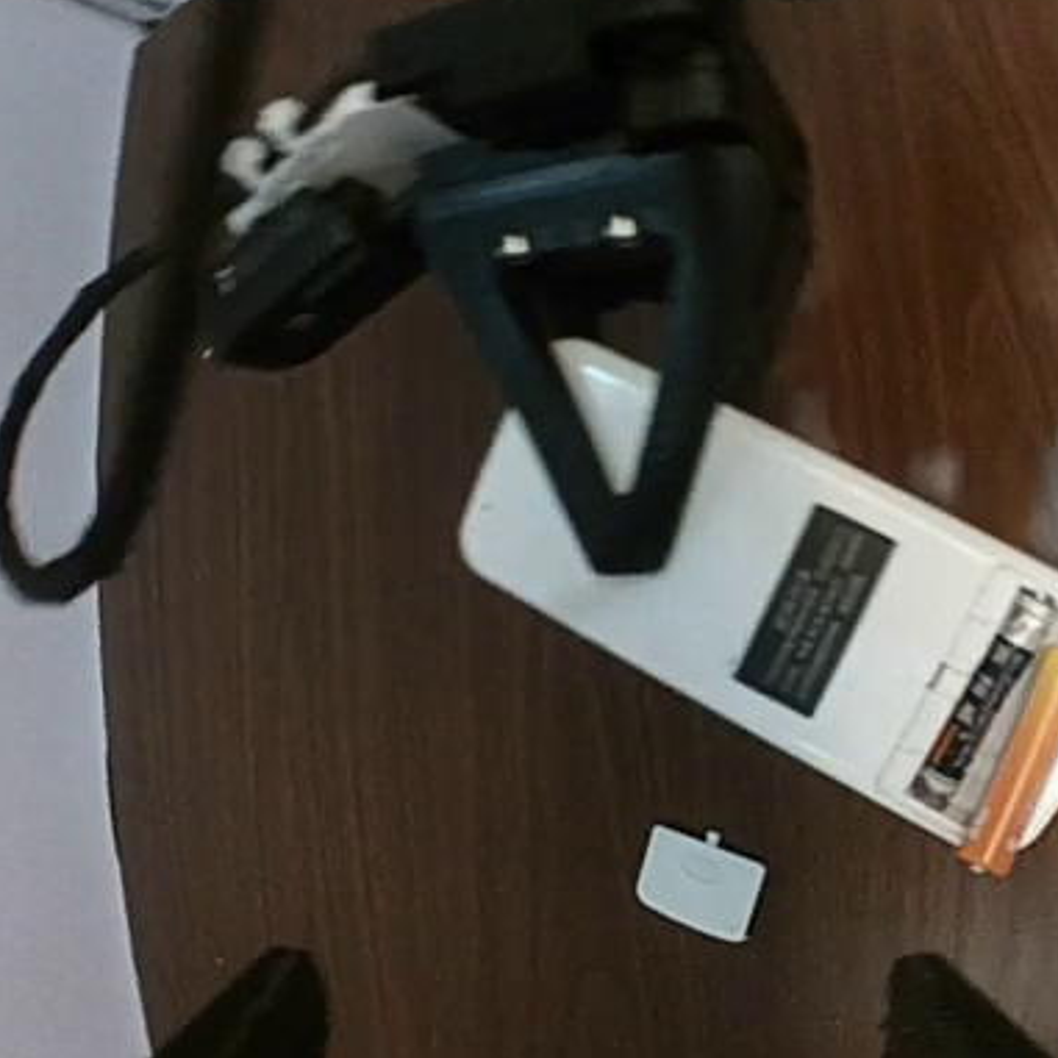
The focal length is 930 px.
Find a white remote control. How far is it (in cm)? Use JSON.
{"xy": [703, 617], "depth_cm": 17.4}
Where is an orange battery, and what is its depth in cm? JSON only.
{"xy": [1031, 753], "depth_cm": 15.1}
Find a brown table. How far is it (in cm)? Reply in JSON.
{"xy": [376, 742], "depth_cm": 44.7}
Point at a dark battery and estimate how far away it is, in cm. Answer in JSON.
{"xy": [976, 701], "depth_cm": 15.8}
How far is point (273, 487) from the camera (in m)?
0.504
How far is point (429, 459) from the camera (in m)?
0.435
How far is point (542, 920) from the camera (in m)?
0.385
